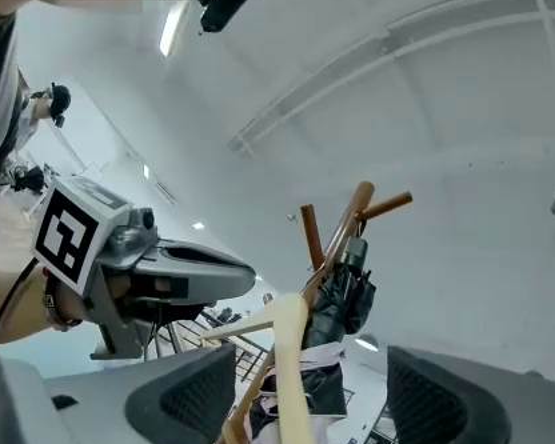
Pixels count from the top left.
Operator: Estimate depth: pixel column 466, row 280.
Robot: 233 cm
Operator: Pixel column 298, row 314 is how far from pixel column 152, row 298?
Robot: 14 cm
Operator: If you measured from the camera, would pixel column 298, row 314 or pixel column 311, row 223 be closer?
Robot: pixel column 298, row 314
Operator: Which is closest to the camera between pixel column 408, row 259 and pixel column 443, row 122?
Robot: pixel column 443, row 122
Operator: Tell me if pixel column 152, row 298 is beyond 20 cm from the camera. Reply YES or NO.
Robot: NO
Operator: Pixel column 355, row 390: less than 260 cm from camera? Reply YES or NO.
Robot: NO
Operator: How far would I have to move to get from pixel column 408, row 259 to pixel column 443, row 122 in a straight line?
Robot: 234 cm
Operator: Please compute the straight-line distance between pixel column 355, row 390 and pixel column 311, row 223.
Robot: 853 cm
